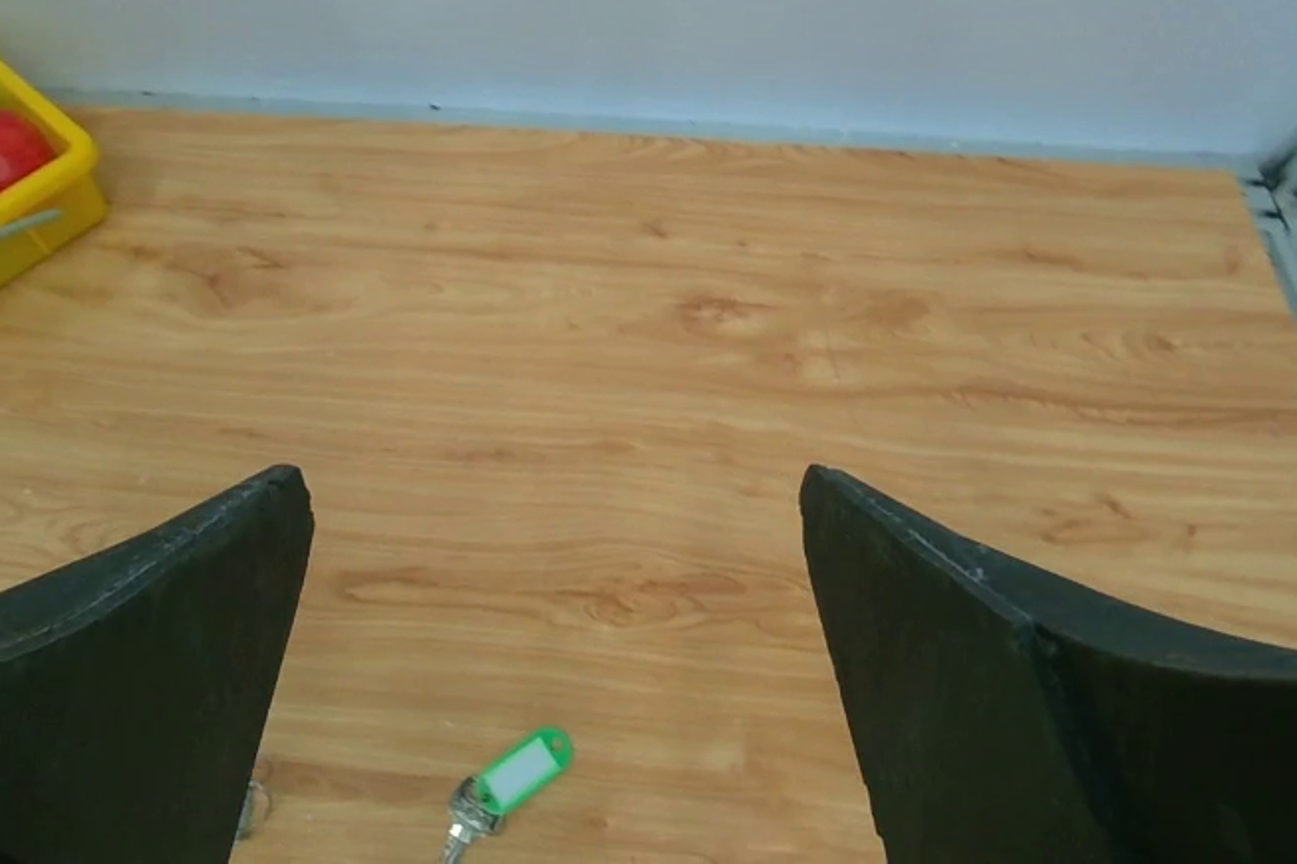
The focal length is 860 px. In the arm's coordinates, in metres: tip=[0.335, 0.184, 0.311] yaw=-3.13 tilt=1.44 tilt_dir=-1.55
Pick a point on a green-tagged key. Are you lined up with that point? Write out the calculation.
Green-tagged key: pixel (509, 783)
Spot straight below the gripper: (566, 757)
Error right in the picture ≈ -0.026 m
Error up in the picture ≈ -0.012 m
Picture right, in the arm's axes = (cos(yaw), sin(yaw)) = (cos(-3.13), sin(-3.13)) = (-1.000, -0.012)
Picture up, in the arm's axes = (-sin(yaw), cos(yaw)) = (0.012, -1.000)
Move = error right * picture right + error up * picture up = -0.026 * (-1.000, -0.012) + (-0.012) * (0.012, -1.000) = (0.026, 0.012) m
New position = tip + move = (0.335, 0.184) + (0.026, 0.012) = (0.361, 0.196) m
Length of the move = sqrt(0.026^2 + 0.012^2) = 0.029 m
Lined up (within 0.02 m)? 0.029 >= 0.02, so no
